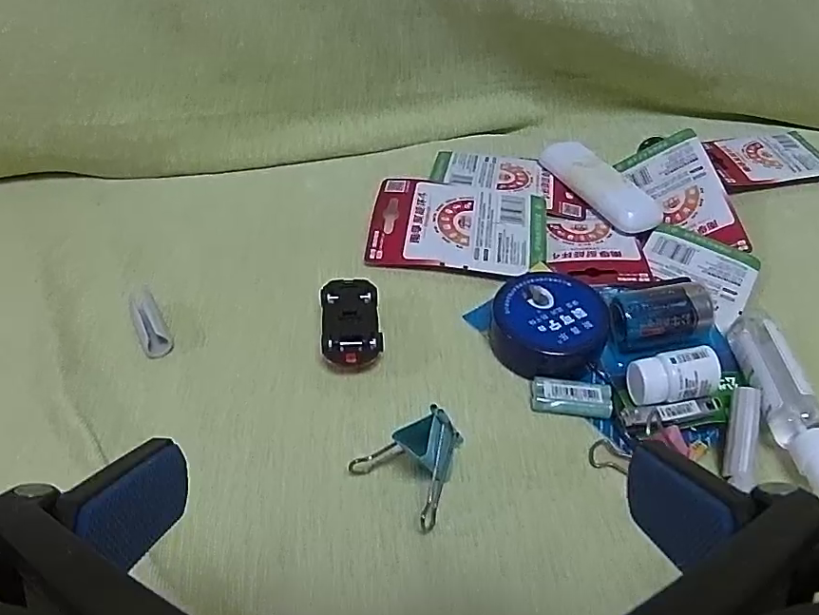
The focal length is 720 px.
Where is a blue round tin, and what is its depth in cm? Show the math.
Pixel: (548, 321)
Opposite edges: (488, 326), (610, 326)
Apparent size = 610 - 488 = 122 px
Real size: about 6.5 cm
Distance = focal length * real size / apparent size = 720 * 6.5 / 122 = 38.4 cm
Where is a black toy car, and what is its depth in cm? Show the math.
Pixel: (351, 321)
Opposite edges: (321, 325), (380, 324)
Apparent size = sqrt((380 - 321)^2 + (325 - 324)^2) = 59 px
Real size: about 3.1 cm
Distance = focal length * real size / apparent size = 720 * 3.1 / 59 = 37.8 cm
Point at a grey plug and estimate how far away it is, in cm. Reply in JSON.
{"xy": [150, 321], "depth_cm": 38.5}
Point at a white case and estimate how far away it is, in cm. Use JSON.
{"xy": [595, 187], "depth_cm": 47.9}
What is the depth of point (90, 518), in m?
0.100
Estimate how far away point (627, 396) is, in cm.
35.3
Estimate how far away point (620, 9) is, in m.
0.515
